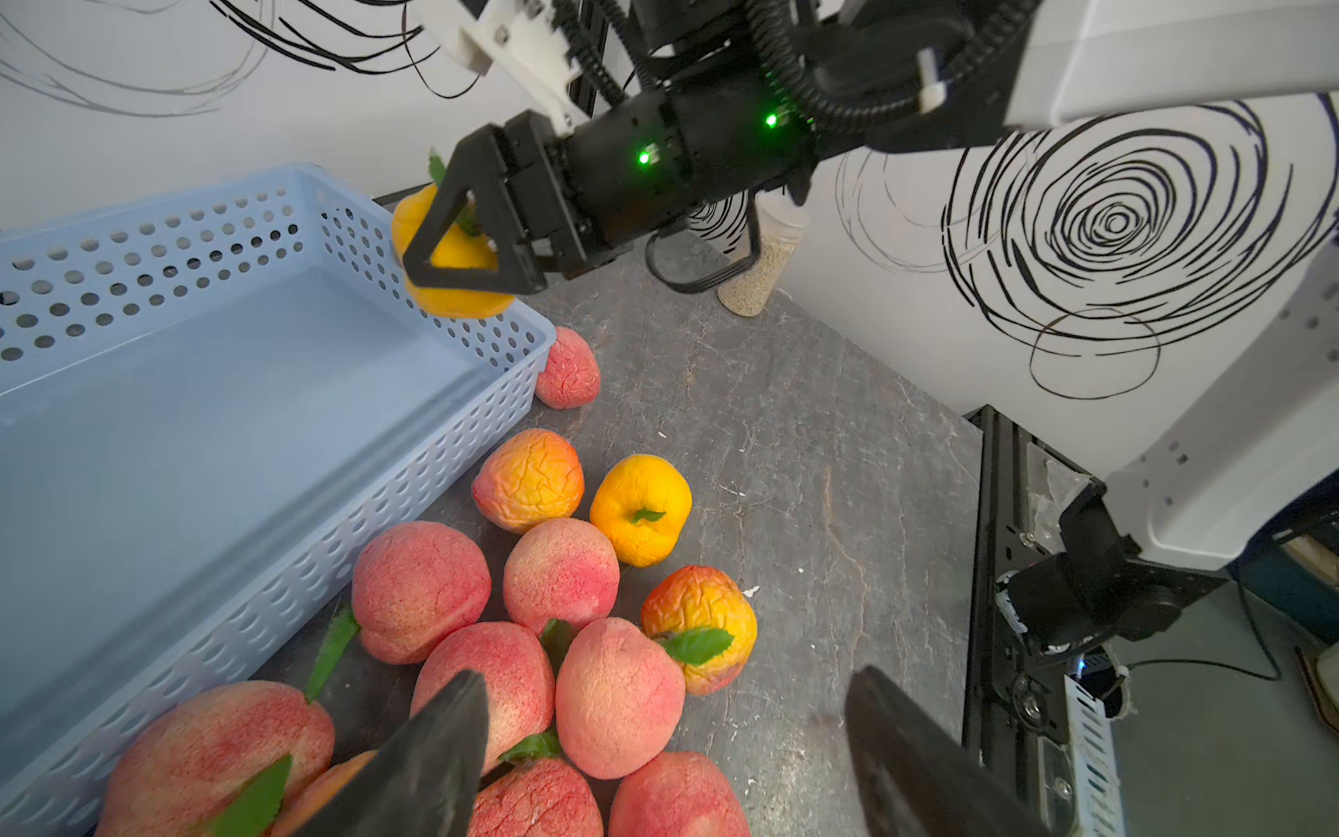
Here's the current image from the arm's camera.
Width-wise, the pink peach at x=560, y=577 comes in at 6.6 cm.
The camera depth at the red peach at x=420, y=573 is 24.1 cm.
